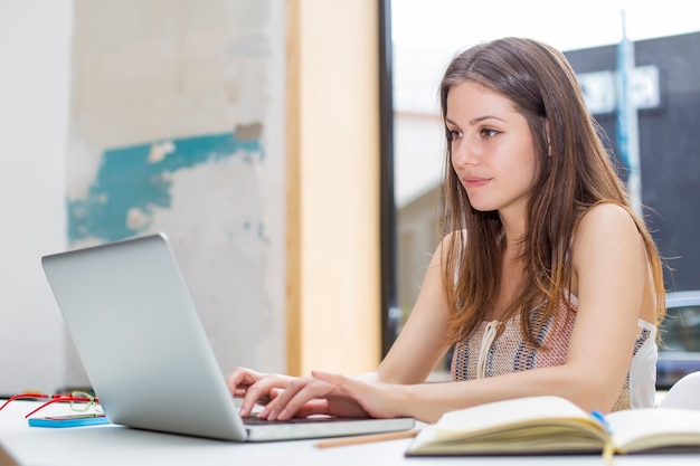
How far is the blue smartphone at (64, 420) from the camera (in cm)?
186.3
